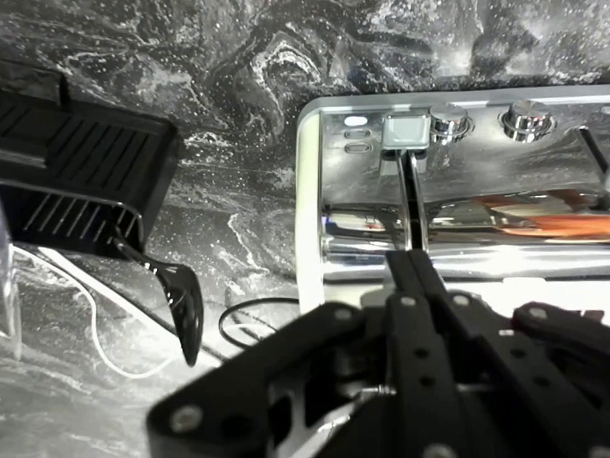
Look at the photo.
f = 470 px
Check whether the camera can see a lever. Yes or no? Yes
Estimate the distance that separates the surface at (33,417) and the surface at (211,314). 0.439 m
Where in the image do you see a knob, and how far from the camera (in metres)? (450,123), 0.320 m
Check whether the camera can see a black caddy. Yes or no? Yes
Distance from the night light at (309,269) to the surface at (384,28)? Night light not found
